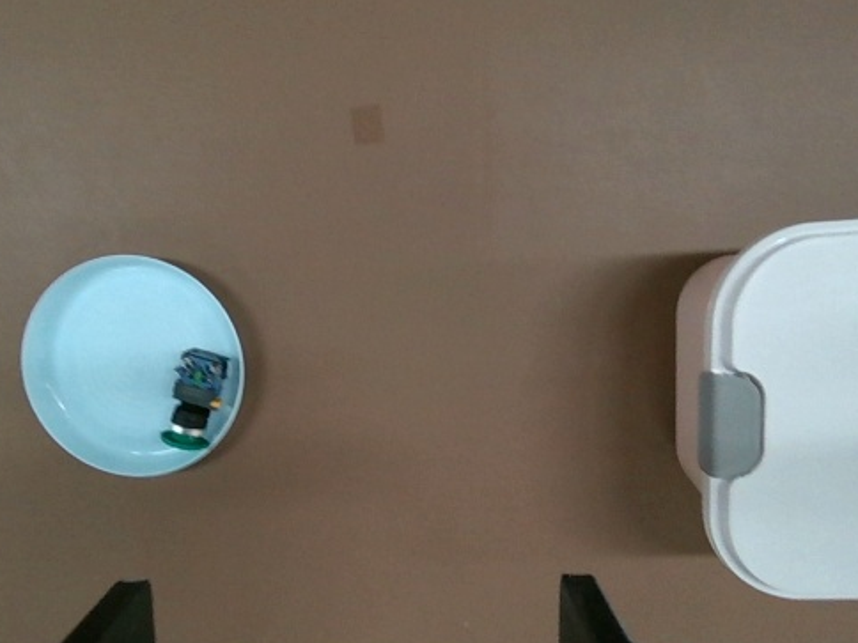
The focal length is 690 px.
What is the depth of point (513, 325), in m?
0.56
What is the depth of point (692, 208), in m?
0.55
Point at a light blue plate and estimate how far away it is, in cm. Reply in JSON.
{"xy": [109, 332], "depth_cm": 57.7}
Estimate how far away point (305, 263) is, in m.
0.56
